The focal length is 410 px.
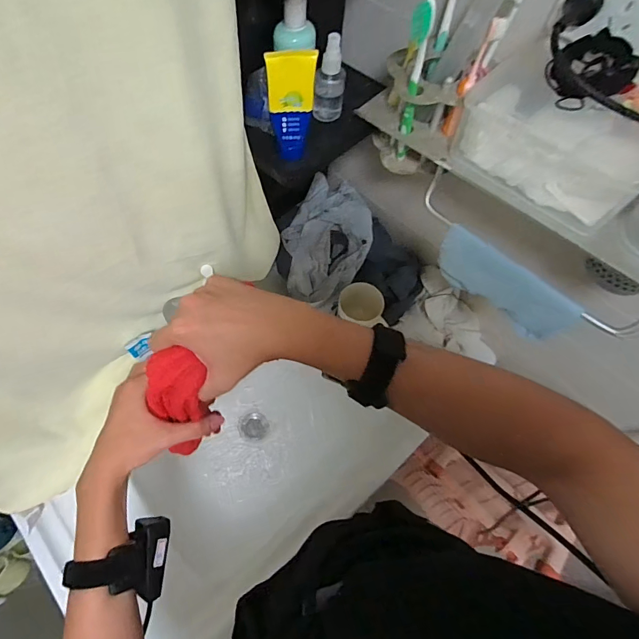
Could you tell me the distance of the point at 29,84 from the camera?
282mm

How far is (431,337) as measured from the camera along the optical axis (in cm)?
76.9

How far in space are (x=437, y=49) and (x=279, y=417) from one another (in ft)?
2.23

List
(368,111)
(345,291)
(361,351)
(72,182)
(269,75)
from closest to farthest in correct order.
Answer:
1. (361,351)
2. (72,182)
3. (269,75)
4. (368,111)
5. (345,291)

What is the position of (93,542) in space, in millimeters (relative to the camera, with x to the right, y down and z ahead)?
(-196, 193, 328)

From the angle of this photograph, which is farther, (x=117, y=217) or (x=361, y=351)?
(x=117, y=217)

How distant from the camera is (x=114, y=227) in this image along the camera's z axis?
440 mm

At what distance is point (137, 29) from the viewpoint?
0.31 meters

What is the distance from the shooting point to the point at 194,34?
341mm

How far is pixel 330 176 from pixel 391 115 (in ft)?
0.89

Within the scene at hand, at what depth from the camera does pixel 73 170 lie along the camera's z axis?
355 mm

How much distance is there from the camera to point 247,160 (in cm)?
51.9

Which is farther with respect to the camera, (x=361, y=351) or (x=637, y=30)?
(x=637, y=30)

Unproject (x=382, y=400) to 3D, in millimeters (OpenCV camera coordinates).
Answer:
(48, 67, 344)

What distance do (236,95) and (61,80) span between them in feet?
0.57

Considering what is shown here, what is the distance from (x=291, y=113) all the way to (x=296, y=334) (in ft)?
0.93

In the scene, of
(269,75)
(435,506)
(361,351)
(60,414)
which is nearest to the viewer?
(361,351)

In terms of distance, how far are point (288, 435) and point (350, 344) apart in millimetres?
568

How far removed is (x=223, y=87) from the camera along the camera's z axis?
0.40 meters

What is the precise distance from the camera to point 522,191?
45.2cm

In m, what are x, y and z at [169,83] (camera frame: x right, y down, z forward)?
(-0.139, -0.214, 0.355)

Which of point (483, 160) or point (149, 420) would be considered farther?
point (483, 160)

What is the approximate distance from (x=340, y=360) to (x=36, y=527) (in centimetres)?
63.6
